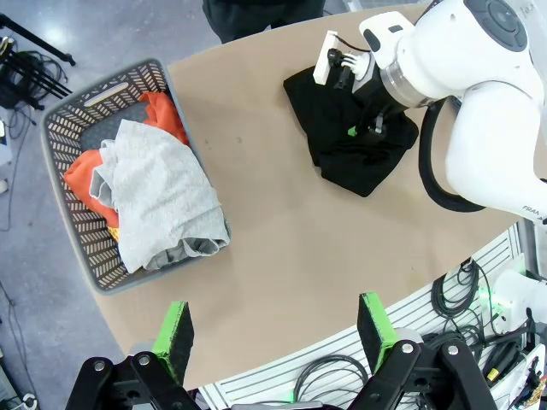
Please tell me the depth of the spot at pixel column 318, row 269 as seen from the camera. ~55.6cm
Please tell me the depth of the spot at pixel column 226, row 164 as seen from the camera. ~53.5cm
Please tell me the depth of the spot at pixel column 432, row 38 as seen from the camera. ~22.4cm
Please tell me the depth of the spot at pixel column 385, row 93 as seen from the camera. ~34.0cm
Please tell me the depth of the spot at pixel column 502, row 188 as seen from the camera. ~22.4cm
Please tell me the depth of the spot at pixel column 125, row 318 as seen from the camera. ~52.1cm
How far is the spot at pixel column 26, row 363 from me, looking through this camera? ~129.5cm
